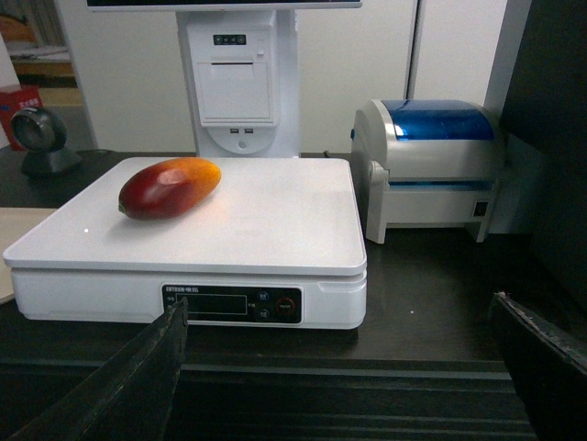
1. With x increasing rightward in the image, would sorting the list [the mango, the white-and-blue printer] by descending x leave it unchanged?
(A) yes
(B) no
B
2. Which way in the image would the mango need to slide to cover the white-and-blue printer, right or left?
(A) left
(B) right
B
